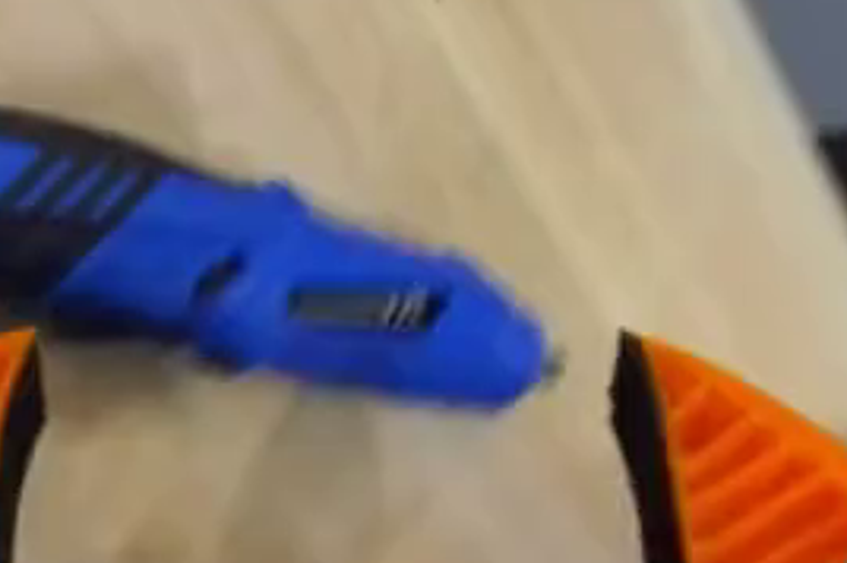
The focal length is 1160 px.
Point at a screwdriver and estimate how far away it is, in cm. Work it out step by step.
Position in the image: (172, 276)
Opposite edges: (175, 346), (220, 178)
Span in the image = sqrt((220 - 175)^2 + (346 - 178)^2) = 174 px
Actual span ≈ 4.6 cm
Distance = focal length * actual span / span in the image = 1160 * 4.6 / 174 = 30.7 cm
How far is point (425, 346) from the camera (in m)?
0.329
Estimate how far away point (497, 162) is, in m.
0.398
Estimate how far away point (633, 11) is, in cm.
43.1
